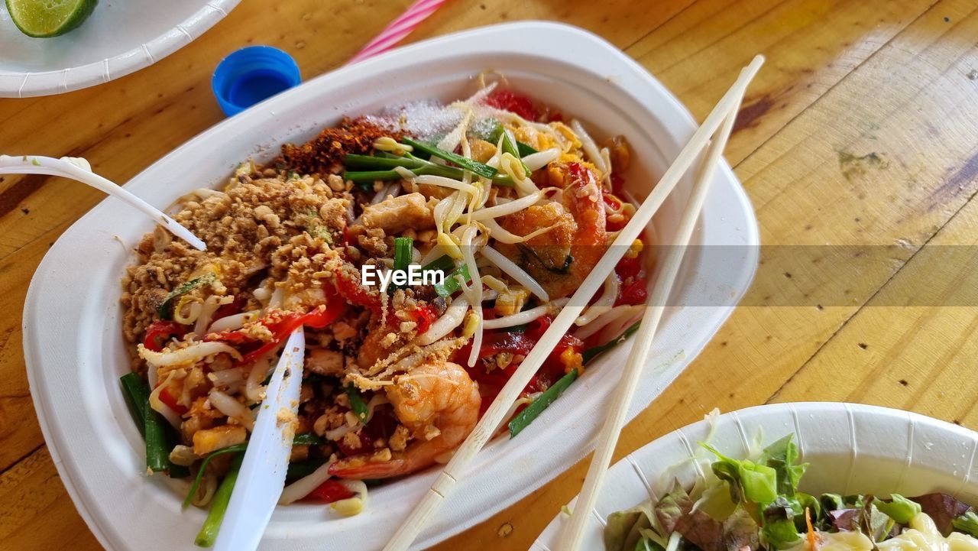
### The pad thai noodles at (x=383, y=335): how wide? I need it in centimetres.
10.7 cm

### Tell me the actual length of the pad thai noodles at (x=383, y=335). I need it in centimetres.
16.8 cm

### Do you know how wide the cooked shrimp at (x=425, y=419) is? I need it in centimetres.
2.6 cm

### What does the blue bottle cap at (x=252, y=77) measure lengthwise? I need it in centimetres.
3.3 cm

